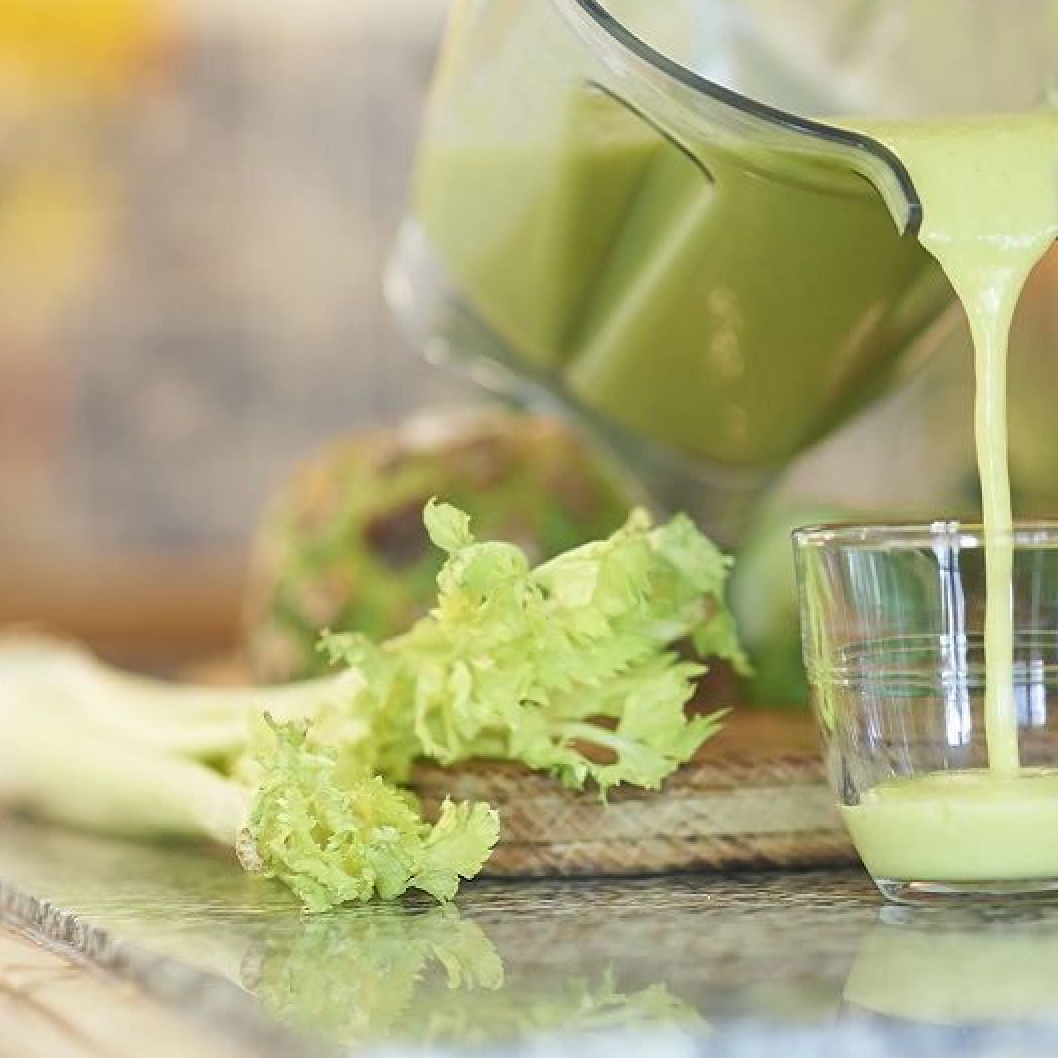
<question>Let me know the depth of the green vegetable on board at (365, 719).</question>
<answer>Looks like 94 cm.</answer>
<question>Please tell me the depth of the thick-rimmed glass tumbler at (993, 701) as seen from the camera.</question>
<answer>Close to 88 cm.</answer>
<question>Tell me the distance from the viewpoint to the wooden cutting board at (801, 803).</question>
<answer>The depth is 97 cm.</answer>
<question>Which is closer: point (11, 759), point (539, 685)?</question>
<answer>The closer one is point (539, 685).</answer>
<question>How far apart are the green vegetable on board at (365, 719) and the thick-rimmed glass tumbler at (993, 701) in real space, point to point?</question>
<answer>It comes to 15 cm.</answer>
<question>Compute the norm of the vector from point (539, 685) to the wooden cutting board at (801, 803).</question>
<answer>Estimated: 7 cm.</answer>
<question>At what distance from the camera does point (863, 653) appear?</question>
<answer>That's 89 cm.</answer>
